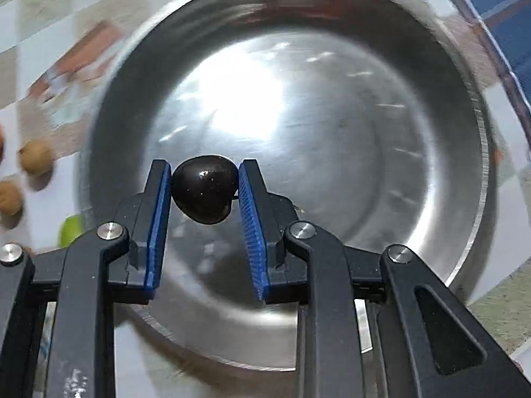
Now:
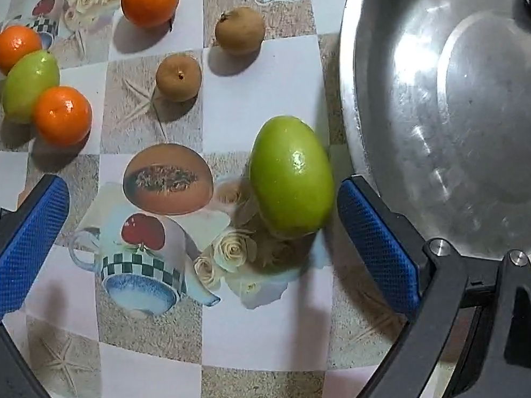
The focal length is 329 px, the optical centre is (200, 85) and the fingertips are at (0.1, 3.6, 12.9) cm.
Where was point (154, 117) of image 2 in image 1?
[4, 226]
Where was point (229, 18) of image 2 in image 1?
[24, 151]
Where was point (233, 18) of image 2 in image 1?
[26, 151]
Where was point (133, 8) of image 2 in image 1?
out of view
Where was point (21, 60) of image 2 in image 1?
out of view
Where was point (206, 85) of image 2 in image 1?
[27, 199]
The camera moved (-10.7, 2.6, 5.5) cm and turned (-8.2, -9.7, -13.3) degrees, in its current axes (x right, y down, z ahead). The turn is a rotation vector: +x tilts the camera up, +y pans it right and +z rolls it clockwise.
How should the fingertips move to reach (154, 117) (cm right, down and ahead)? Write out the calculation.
Same point in image 1: (4, 226)
Lens distortion: too large to triangulate
Estimated depth ≈ 18.9 cm
Right of the camera = (x - centre x) · depth / focal length = (154 - 200) · 18.9 / 329 = -2.6 cm
Down from the camera = (y - centre y) · depth / focal length = (117 - 85) · 18.9 / 329 = 1.8 cm
Offset = (right, down, depth) - fingertips = (-2.6, 1.8, 18.9) - (0.1, 3.6, 12.9) = (-2.7, -1.8, 6.0) cm
Would the fingertips close on that exact spot? no
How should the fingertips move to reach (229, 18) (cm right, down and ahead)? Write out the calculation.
Same point in image 1: (24, 151)
Lens distortion: too large to triangulate
Estimated depth ≈ 16.9 cm
Right of the camera = (x - centre x) · depth / focal length = (229 - 200) · 16.9 / 329 = 1.5 cm
Down from the camera = (y - centre y) · depth / focal length = (18 - 85) · 16.9 / 329 = -3.4 cm
Offset = (right, down, depth) - fingertips = (1.5, -3.4, 16.9) - (0.1, 3.6, 12.9) = (1.4, -7.0, 4.0) cm
Would the fingertips close on that exact spot? no
